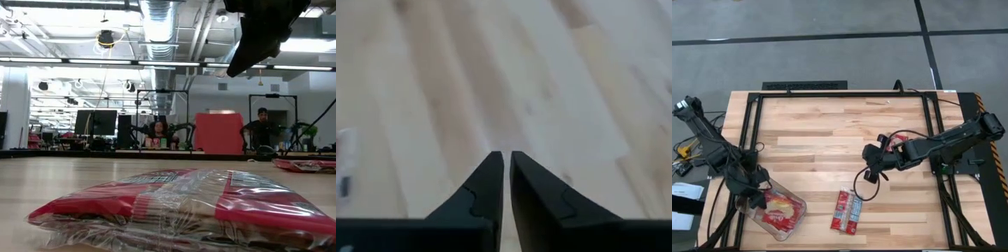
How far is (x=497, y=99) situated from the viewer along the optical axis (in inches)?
10.97

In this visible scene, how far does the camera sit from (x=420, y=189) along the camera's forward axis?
24.0 centimetres

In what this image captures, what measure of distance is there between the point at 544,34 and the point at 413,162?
0.645 feet

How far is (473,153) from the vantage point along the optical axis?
258mm

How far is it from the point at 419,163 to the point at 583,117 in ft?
0.55

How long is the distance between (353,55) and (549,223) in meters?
0.28

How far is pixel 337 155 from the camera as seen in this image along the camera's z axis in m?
0.23

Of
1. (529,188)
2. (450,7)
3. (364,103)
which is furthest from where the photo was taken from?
(450,7)

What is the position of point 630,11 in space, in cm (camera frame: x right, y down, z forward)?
(15.1, -13.8, 34.3)

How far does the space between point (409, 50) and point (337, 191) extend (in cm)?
15.2

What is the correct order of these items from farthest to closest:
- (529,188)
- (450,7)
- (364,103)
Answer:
(450,7), (364,103), (529,188)

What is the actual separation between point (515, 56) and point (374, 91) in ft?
0.49

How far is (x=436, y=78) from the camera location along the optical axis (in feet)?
0.90

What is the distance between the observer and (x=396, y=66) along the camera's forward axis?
27.1cm

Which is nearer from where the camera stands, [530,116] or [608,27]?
[530,116]

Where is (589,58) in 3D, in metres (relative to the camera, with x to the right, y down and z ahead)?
(0.093, -0.074, 0.312)

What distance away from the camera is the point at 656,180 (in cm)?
28.2

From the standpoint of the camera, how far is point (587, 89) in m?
0.30

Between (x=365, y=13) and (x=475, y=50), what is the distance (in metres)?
0.13

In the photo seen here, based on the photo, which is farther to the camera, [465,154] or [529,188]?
[465,154]

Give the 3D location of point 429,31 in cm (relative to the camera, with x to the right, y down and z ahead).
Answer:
(-8.1, -10.2, 28.9)

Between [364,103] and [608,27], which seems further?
[608,27]

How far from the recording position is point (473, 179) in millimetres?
79
